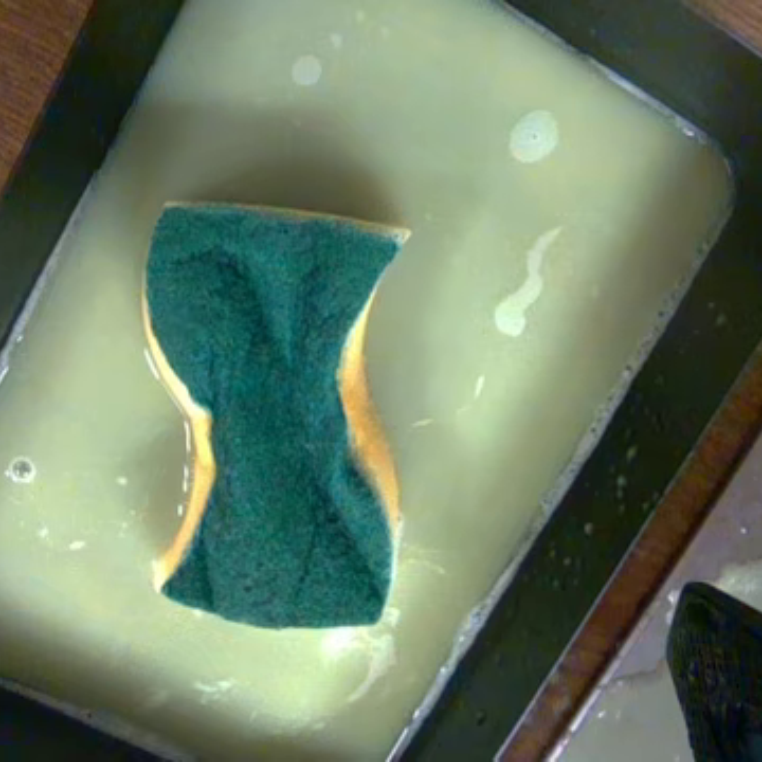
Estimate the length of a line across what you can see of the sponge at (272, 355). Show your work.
True size ≈ 11.5 cm
Endpoints: (262, 627), (278, 208)
Size in pixels = √((278 - 262)² + (627 - 208)²) = 419 px
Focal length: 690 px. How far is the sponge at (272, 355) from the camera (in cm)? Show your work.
Depth = focal length · true size / size in pixels = 690 · 11.5 / 419 = 18.9 cm
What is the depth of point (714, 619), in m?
0.086
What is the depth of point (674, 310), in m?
0.217
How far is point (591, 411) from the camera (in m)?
0.223
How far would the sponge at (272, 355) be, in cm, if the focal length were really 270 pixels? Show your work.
Depth = focal length · true size / size in pixels = 270 · 11.5 / 419 = 7.4 cm
